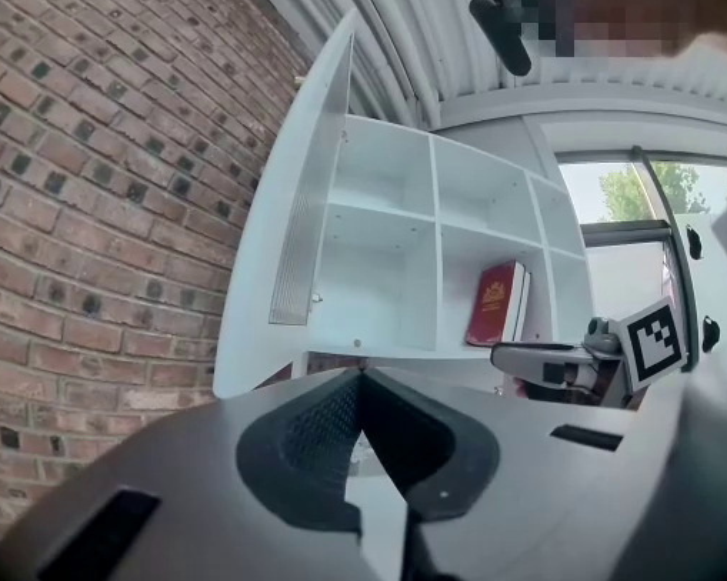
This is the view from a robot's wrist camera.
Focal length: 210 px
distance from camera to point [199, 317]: 0.441 meters
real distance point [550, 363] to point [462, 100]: 1.773 meters
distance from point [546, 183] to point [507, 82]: 1.060 meters
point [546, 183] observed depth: 0.630 meters
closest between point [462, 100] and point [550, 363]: Point [550, 363]
